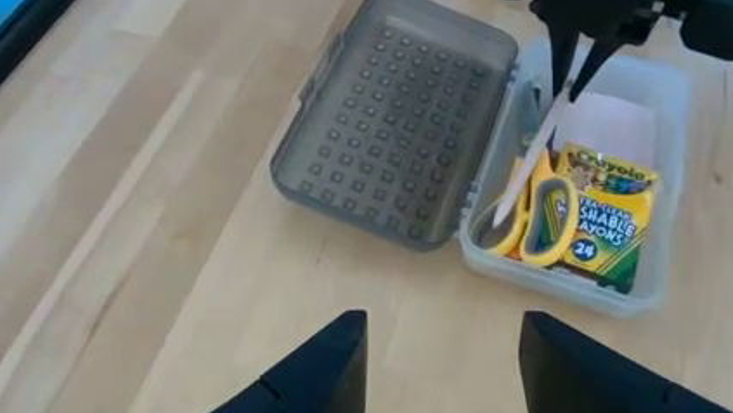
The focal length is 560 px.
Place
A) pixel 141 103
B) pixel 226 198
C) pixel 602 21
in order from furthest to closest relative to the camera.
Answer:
pixel 141 103, pixel 226 198, pixel 602 21

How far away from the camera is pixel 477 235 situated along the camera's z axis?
1.246ft

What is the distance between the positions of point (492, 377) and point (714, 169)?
257 mm

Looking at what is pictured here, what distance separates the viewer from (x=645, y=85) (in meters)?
0.478

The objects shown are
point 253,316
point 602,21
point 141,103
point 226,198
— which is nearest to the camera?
point 602,21

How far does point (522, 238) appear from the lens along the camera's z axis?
36.2 centimetres

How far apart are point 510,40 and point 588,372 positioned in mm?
443

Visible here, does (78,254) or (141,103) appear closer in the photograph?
(78,254)

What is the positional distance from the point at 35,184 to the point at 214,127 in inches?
5.45

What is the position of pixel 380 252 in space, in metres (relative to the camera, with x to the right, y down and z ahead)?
(0.010, 0.033, 0.400)

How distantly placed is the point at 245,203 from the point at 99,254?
0.107 m

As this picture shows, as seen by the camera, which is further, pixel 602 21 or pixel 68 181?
pixel 68 181

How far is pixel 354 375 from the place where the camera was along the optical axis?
0.290ft

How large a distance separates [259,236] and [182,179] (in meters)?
0.080

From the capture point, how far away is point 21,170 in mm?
441

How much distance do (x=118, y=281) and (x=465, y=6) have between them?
0.392m

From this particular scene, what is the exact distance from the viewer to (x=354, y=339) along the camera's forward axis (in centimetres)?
9.2

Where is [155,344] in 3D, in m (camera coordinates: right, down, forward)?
(-0.137, 0.090, 0.364)

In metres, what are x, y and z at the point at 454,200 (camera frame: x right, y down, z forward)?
(0.065, -0.004, 0.410)

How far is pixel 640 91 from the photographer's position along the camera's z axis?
476 millimetres

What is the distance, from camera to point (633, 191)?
379 mm

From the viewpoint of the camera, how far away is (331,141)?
438mm

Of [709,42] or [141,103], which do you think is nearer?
[709,42]
